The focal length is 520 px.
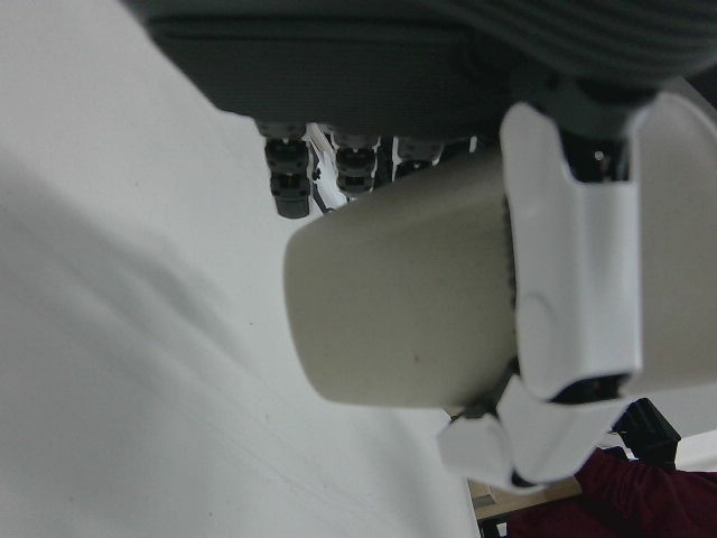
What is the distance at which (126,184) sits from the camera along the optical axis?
29.1 centimetres

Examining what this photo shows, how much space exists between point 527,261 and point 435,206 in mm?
27

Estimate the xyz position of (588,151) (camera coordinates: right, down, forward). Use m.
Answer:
(0.032, -0.016, 0.074)

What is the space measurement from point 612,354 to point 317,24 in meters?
0.07

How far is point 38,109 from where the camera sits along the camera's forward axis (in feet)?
0.80

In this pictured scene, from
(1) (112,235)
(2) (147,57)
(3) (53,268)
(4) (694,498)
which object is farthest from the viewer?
(4) (694,498)

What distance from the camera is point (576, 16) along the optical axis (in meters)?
0.06

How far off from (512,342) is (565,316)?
25 mm

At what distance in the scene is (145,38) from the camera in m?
0.37

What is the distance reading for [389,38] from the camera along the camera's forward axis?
0.08 m

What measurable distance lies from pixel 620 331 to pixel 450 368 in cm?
3.7

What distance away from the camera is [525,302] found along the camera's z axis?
0.268ft

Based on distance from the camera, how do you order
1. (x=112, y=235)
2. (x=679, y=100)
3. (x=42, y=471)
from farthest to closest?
(x=112, y=235), (x=42, y=471), (x=679, y=100)

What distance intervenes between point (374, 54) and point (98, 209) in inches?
8.90

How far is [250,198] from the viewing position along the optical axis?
1.516 feet

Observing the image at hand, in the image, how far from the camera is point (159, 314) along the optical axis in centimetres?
28.1

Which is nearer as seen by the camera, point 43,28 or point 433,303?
point 433,303

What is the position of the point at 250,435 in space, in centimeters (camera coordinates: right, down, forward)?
(-7.0, 10.7, 32.9)

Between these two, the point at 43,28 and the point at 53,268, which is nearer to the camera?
the point at 53,268

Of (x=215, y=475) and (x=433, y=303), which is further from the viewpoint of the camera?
(x=215, y=475)

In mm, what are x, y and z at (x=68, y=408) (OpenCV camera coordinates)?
(-115, 56, 204)

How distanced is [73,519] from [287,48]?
0.19 meters

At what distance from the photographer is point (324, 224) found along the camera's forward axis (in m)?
0.12
